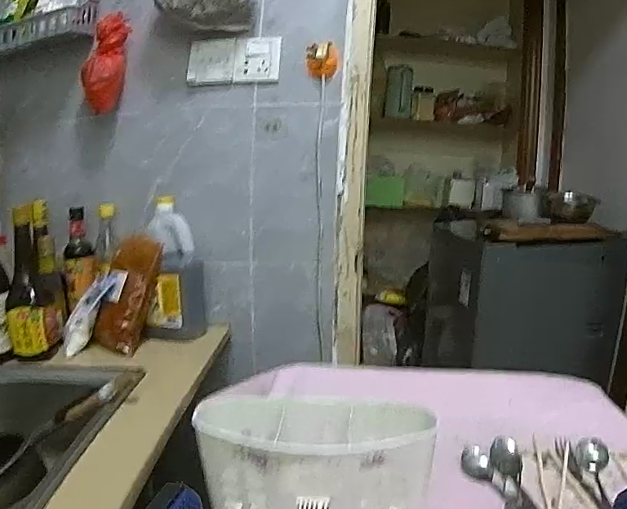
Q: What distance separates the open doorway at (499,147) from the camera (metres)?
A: 2.20
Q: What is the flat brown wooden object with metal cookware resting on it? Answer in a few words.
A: a cutting board
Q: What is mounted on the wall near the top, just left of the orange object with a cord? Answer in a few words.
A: a wall switch and socket panel
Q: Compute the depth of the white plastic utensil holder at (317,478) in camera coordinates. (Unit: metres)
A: 0.33
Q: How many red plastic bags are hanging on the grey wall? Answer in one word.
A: One
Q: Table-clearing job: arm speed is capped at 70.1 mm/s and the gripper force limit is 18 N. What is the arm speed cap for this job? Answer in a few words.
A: 70.1 mm/s
